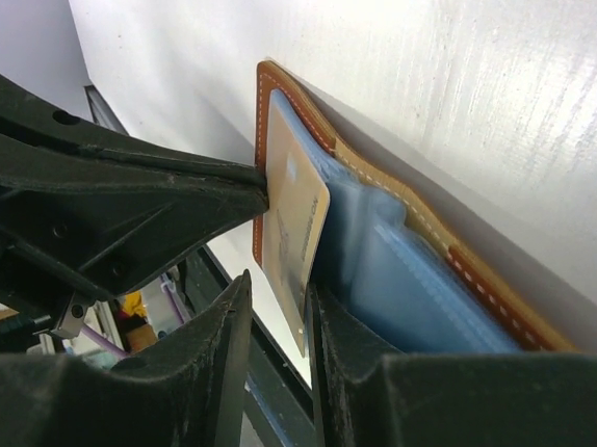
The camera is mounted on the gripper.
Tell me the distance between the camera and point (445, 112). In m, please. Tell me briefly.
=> Approximately 0.090 m.
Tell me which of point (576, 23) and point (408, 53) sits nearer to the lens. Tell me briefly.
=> Should be point (576, 23).
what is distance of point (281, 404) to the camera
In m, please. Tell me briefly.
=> Maybe 0.269 m.
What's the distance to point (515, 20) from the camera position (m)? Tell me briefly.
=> Depth: 0.072 m.
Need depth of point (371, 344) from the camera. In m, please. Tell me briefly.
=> Maybe 0.084 m.
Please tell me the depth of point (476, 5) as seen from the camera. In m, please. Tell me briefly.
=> 0.077 m from the camera.
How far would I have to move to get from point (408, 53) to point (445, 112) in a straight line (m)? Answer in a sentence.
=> I'd say 0.017 m.
